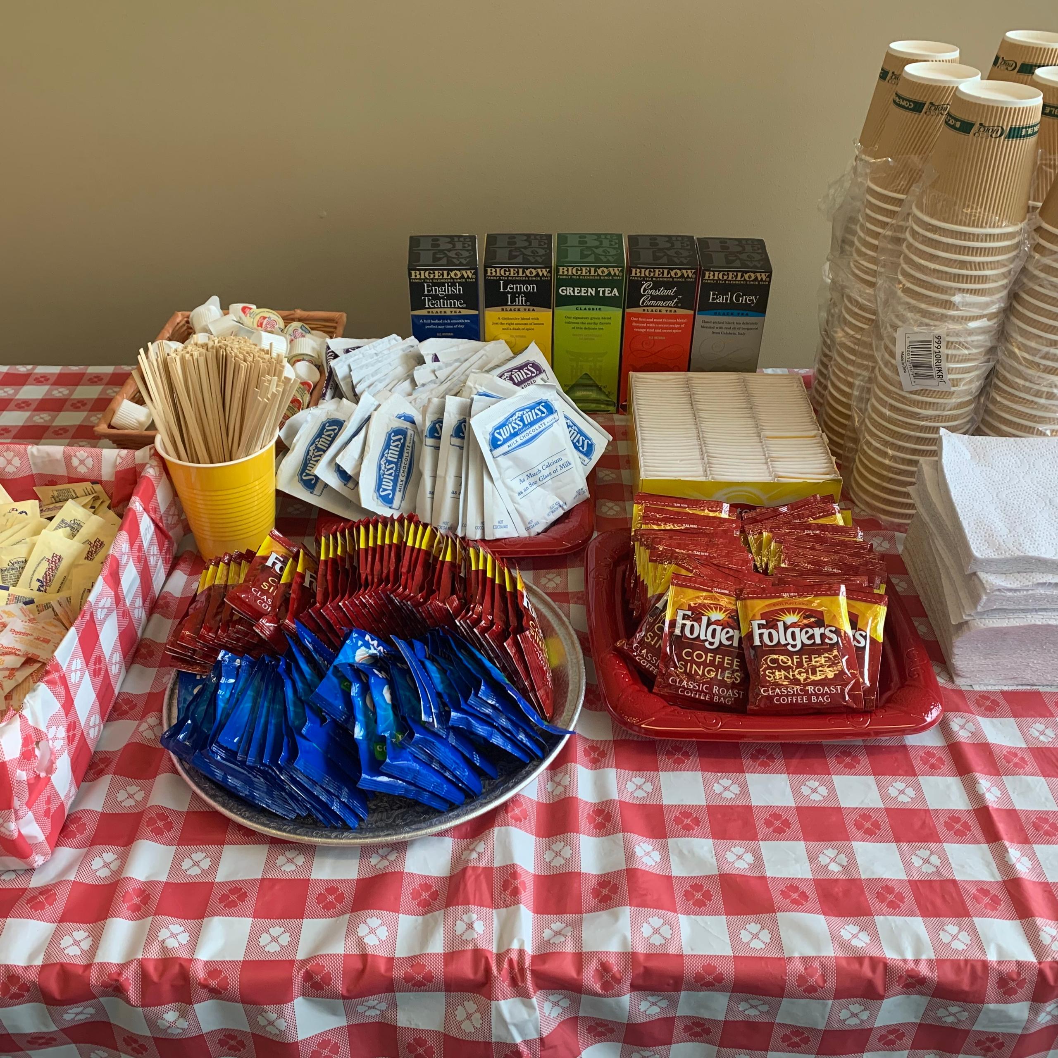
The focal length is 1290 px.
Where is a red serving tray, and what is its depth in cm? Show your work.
Pixel: (705, 724)
Endpoints: (590, 638), (940, 714)
Size in the image = √((940 − 590)² + (714 − 638)²) = 358 px
True size ≈ 26.2 cm
Distance from the camera = focal length × true size ÷ size in the image = 1290 × 26.2 ÷ 358 = 94.4 cm
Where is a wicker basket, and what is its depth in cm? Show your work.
Pixel: (182, 334)
Endpoints: (93, 427), (343, 313)
Size in the image = √((343 − 93)² + (427 − 313)²) = 275 px
True size ≈ 26.9 cm
Distance from the camera = focal length × true size ÷ size in the image = 1290 × 26.9 ÷ 275 = 126.2 cm
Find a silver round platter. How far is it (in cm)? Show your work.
Pixel: (404, 809)
Endpoints: (249, 828), (582, 698)
Size in the image = √((582 − 249)² + (828 − 698)²) = 357 px
True size ≈ 24.9 cm
Distance from the camera = focal length × true size ÷ size in the image = 1290 × 24.9 ÷ 357 = 90.0 cm
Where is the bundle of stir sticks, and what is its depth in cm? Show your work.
Pixel: (215, 397)
Endpoints: (141, 390), (289, 403)
Size in the image = √((289 − 141)² + (403 − 390)²) = 149 px
True size ≈ 11.7 cm
Distance from the camera = focal length × true size ÷ size in the image = 1290 × 11.7 ÷ 149 = 101.3 cm
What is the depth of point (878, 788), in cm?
92.0
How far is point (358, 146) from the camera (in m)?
1.510
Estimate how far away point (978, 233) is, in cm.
99.1
